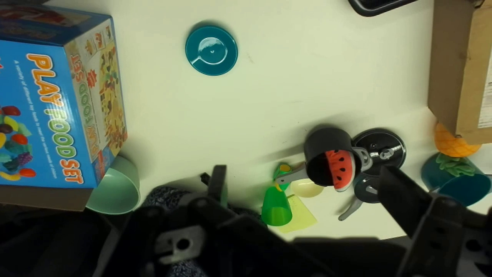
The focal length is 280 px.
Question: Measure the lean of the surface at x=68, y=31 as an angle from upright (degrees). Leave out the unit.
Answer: 1

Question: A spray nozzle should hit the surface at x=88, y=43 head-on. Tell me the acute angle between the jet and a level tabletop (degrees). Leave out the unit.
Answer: 0

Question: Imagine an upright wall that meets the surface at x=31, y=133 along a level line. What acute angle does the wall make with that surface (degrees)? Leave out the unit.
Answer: 87

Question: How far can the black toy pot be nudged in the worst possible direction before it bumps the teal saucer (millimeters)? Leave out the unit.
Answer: 219

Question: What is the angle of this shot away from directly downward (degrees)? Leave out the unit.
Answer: 37

